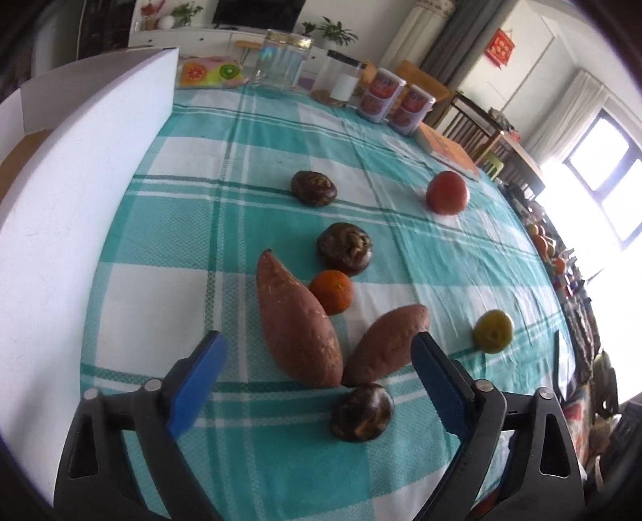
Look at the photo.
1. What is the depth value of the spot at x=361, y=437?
12.1 cm
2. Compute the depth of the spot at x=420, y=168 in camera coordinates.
40.7 cm
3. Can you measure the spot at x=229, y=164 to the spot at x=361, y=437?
26.0 cm
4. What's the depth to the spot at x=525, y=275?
38.6 cm
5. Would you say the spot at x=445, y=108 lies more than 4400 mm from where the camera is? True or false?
false
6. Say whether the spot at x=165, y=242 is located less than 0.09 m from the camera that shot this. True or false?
false
